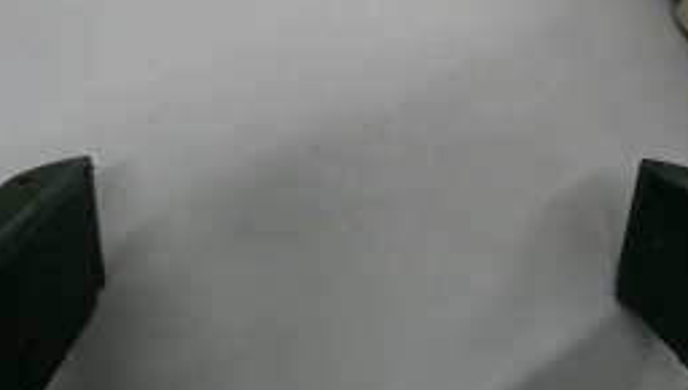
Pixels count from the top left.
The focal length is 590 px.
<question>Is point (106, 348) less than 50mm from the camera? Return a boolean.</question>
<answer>false</answer>
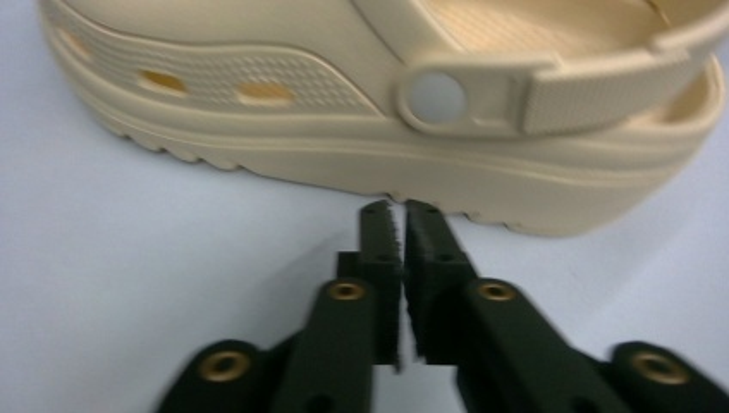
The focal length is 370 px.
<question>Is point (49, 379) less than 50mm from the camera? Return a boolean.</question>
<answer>false</answer>
